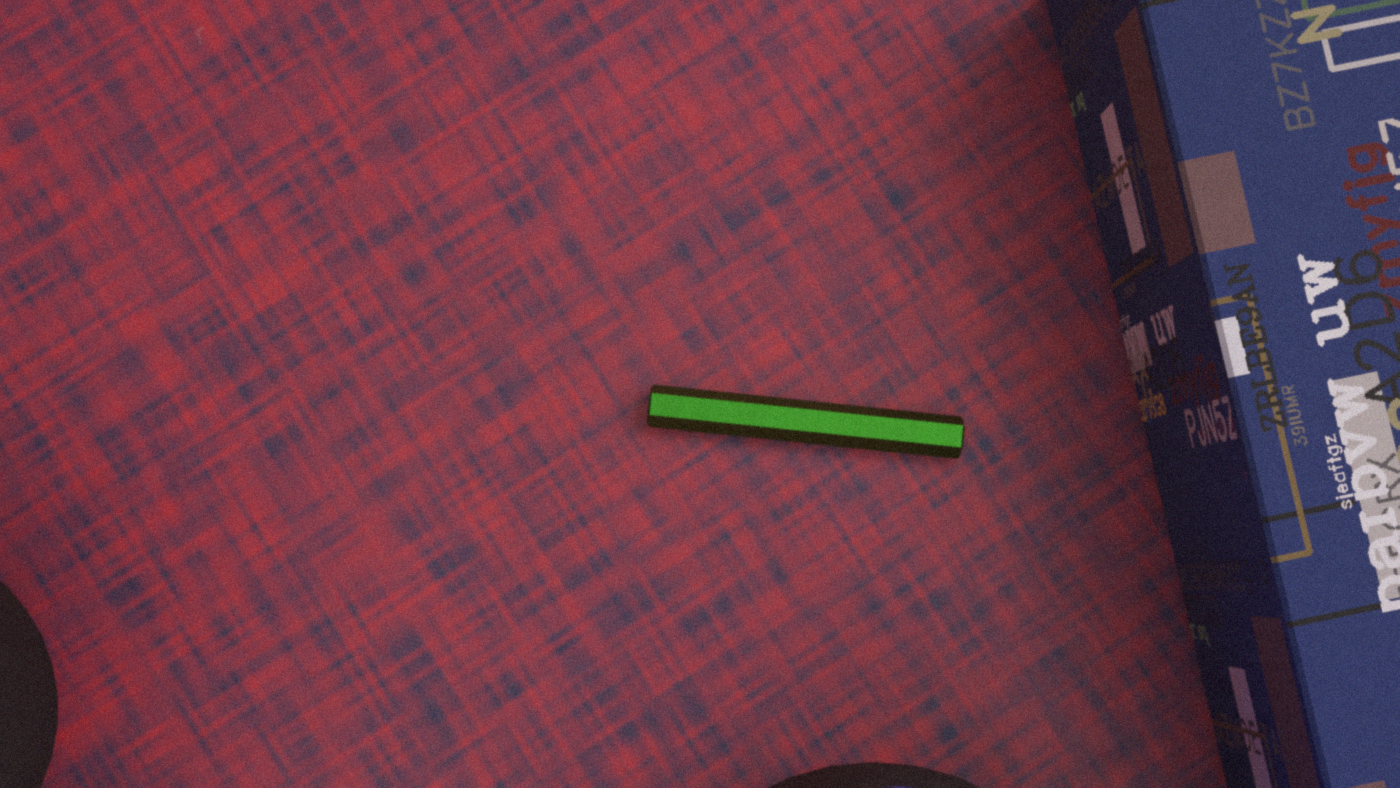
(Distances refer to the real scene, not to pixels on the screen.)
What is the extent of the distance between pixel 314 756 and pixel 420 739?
0.019 meters

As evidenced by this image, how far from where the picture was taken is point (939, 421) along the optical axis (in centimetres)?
33.4

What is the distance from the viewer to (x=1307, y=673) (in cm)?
27.8

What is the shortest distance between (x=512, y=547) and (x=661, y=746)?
4.5 centimetres

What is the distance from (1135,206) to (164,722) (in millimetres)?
195

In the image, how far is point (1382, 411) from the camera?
0.282 metres

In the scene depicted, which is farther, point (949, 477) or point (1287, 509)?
point (949, 477)

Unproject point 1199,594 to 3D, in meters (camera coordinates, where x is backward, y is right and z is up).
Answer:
(-0.324, 0.088, -0.035)

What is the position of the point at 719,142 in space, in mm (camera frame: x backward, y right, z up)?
(-345, 4, 47)

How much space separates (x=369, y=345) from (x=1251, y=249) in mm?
157

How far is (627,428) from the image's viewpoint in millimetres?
340

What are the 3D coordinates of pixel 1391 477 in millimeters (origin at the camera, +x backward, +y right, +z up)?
(-281, 105, -13)

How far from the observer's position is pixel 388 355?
1.119 feet

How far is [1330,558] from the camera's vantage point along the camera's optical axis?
11.03 inches

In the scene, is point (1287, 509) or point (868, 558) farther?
point (868, 558)

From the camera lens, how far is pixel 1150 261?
0.313 m

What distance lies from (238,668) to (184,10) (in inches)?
4.84

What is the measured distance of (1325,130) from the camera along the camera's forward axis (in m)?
0.287

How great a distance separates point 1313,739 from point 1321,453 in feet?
0.141

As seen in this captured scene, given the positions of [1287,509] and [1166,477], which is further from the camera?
[1166,477]

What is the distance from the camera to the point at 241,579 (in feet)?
1.105
